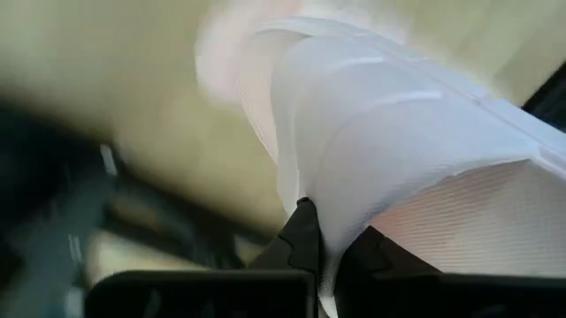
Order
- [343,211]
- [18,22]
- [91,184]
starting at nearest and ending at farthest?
[343,211], [18,22], [91,184]

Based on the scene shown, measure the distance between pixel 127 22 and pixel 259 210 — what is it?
199 mm

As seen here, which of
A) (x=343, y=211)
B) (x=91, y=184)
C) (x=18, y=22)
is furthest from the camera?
(x=91, y=184)

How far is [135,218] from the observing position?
27.2cm

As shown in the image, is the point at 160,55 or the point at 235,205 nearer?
the point at 160,55

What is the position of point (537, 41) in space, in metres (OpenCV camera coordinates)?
(0.227, -0.108, 0.256)

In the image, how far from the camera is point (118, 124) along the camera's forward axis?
245 millimetres

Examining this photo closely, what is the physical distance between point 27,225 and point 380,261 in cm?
25.7

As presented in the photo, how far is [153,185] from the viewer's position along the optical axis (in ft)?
0.885

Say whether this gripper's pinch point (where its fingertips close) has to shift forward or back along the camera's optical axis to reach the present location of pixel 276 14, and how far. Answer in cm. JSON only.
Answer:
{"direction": "forward", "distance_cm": 11.3}

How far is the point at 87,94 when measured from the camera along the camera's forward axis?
233 mm

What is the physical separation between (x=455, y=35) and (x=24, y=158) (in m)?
0.371

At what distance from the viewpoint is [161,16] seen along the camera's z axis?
0.713 feet

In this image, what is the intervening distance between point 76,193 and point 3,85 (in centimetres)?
10.0

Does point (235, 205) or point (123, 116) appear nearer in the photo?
point (123, 116)

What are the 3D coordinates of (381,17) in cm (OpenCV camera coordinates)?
(7.9, -11.9, 23.2)

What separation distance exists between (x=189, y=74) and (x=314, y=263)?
217 mm

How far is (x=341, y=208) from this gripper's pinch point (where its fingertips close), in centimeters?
3.1

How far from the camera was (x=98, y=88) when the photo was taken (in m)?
0.232

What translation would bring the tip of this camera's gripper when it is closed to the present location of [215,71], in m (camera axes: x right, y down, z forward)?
(-0.068, -0.093, 0.125)

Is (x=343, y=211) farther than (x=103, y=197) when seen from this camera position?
No

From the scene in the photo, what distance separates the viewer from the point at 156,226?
0.912ft

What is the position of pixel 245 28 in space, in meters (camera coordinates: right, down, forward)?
(-0.032, -0.105, 0.224)

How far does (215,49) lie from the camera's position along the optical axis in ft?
0.746

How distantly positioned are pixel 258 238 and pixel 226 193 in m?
0.062

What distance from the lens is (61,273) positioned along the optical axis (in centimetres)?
26.1

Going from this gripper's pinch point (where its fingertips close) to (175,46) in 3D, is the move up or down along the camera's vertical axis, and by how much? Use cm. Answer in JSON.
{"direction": "up", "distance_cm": 11.1}
